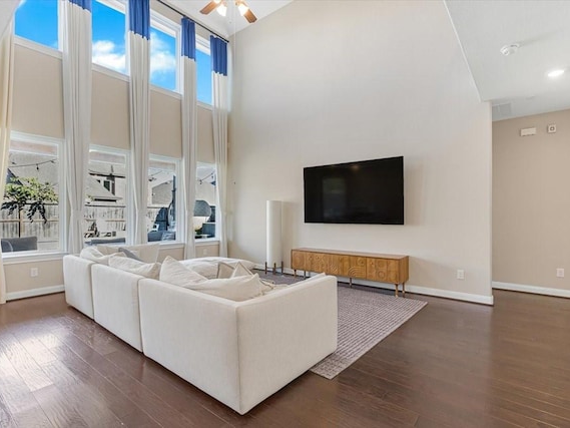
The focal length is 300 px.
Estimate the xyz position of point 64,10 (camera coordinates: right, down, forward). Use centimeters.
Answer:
(-346, -320, 478)

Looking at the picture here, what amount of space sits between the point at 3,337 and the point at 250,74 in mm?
6134

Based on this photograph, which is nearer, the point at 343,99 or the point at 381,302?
the point at 381,302

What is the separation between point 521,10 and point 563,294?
4.05m

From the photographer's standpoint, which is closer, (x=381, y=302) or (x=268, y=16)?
(x=381, y=302)

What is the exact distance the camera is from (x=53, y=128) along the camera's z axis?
15.4 feet

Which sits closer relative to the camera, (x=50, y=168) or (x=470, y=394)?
(x=470, y=394)

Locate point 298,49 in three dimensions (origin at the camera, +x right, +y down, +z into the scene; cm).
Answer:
(26, -328, 596)

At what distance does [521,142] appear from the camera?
4.47 metres

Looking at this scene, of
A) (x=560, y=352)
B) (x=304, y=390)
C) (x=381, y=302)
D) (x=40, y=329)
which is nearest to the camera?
(x=304, y=390)

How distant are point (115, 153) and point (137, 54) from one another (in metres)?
1.88

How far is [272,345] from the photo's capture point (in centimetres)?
193

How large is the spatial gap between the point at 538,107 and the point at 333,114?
2.98 metres

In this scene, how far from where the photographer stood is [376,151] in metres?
4.88

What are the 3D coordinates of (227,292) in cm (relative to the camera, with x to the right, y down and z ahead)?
(-37, 51, 197)

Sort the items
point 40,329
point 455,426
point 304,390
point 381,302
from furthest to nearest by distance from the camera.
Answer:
1. point 381,302
2. point 40,329
3. point 304,390
4. point 455,426

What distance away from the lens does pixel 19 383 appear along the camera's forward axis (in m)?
2.19

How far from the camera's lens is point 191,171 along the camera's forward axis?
21.1ft

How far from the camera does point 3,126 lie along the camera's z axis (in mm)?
4113

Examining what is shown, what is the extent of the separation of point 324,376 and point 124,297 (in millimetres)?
1832

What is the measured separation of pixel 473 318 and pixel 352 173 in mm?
2676

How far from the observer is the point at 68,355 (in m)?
2.61

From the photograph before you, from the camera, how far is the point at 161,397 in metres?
2.00
